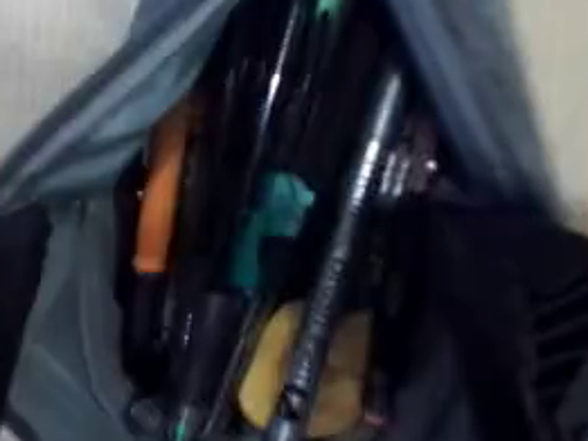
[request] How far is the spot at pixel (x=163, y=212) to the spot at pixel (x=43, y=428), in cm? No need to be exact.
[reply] About 7 cm.
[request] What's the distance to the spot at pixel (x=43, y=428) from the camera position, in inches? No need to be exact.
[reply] About 9 in from the camera.
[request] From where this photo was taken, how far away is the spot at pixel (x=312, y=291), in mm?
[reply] The depth is 239 mm.
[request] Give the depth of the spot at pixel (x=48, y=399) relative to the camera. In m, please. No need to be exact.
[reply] The spot at pixel (x=48, y=399) sits about 0.23 m away.
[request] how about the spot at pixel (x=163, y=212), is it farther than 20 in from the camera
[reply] no
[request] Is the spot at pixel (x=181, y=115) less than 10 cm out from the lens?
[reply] no
